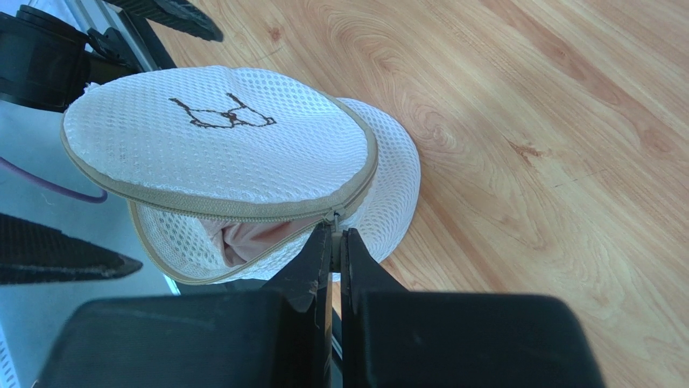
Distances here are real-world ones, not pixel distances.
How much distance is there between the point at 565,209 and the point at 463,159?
7.8 cm

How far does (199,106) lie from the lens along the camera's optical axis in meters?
0.171

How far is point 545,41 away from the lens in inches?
9.91

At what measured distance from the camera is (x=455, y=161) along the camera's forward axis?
27.3cm

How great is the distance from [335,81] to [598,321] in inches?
10.83

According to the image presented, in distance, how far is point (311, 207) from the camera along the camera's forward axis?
13.9cm

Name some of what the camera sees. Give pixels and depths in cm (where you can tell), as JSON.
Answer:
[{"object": "bra", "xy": [251, 238]}, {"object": "laundry bag", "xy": [218, 138], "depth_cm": 15.8}]

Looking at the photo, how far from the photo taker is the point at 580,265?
9.25 inches

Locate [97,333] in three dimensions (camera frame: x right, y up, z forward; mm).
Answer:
(-23, -13, 32)

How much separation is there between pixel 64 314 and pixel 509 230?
56.5cm

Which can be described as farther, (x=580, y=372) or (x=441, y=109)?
(x=441, y=109)

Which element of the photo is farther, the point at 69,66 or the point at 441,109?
the point at 69,66

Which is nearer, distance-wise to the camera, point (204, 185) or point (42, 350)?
point (204, 185)

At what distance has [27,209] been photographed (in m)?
0.524

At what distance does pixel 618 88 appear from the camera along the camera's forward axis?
0.232 meters

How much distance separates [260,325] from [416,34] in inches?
12.07

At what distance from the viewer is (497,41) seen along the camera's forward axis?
26.6cm

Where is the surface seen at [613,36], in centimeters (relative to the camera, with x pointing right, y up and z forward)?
(18.7, 10.7, 23.5)
